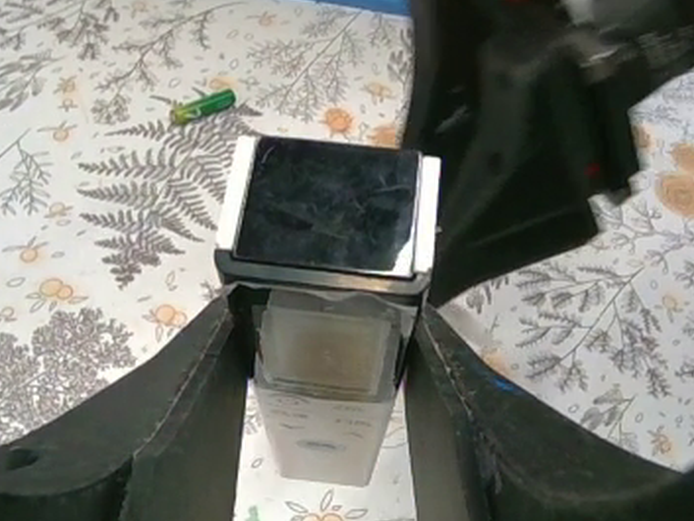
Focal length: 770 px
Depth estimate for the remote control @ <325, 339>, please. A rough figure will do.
About 4 in from the camera.
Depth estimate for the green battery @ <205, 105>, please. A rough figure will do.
About 19 in from the camera.
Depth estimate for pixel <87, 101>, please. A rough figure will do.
About 19 in from the camera.
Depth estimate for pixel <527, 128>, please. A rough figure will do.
About 9 in from the camera.
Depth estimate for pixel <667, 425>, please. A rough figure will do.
About 16 in from the camera.
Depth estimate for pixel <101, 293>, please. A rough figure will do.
About 16 in from the camera.
